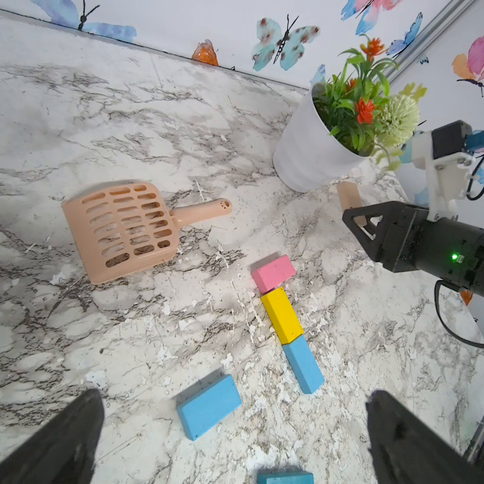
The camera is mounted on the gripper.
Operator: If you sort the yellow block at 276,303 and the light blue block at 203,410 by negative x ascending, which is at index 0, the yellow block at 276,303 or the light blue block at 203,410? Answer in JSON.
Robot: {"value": "the yellow block"}
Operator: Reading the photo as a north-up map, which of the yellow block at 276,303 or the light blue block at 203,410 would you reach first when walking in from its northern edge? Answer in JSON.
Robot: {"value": "the yellow block"}
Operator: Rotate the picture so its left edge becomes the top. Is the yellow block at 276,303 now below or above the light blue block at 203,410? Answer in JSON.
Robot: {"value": "below"}
